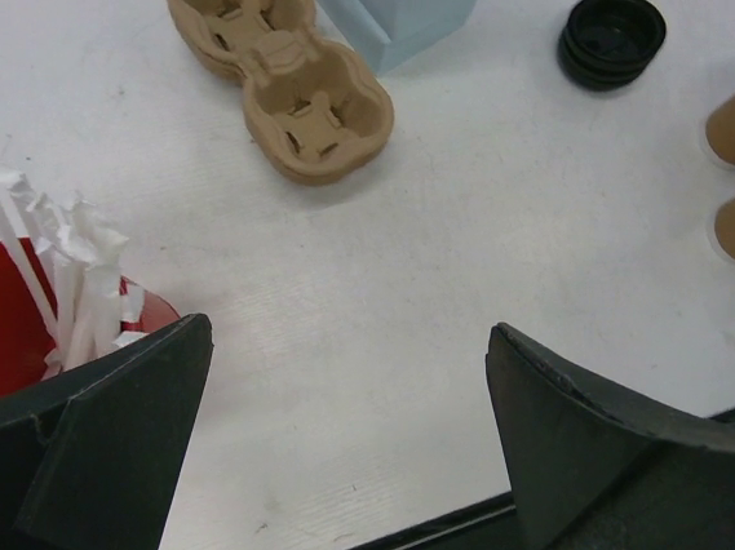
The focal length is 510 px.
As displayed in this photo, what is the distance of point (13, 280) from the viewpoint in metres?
0.276

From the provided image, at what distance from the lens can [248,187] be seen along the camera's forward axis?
436 millimetres

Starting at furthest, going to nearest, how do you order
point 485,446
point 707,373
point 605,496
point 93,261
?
point 707,373
point 485,446
point 93,261
point 605,496

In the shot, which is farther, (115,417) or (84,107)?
(84,107)

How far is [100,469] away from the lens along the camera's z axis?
0.293 ft

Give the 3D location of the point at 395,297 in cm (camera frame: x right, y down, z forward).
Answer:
(2.4, 1.9, 43.6)

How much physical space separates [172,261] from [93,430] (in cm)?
34.9

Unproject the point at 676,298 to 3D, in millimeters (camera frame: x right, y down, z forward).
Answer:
(290, 22, 475)

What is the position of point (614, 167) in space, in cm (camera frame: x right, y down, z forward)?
(24.1, -10.5, 49.3)

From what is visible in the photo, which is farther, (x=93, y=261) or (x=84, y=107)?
(x=84, y=107)

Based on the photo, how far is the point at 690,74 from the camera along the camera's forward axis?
52.9 centimetres

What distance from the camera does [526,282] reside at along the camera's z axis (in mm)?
457

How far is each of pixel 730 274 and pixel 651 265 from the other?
0.276 ft

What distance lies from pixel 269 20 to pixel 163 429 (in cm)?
42.0

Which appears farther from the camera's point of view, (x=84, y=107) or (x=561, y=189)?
(x=561, y=189)

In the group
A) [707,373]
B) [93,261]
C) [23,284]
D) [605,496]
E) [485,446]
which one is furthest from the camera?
[707,373]

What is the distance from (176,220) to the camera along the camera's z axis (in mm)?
422

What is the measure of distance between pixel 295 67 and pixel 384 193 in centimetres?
12.8

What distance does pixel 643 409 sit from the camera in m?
0.084

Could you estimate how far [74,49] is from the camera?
0.437 metres

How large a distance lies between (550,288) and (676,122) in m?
0.232

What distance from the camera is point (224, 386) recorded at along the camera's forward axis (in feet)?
1.319

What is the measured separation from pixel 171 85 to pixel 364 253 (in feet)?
0.744
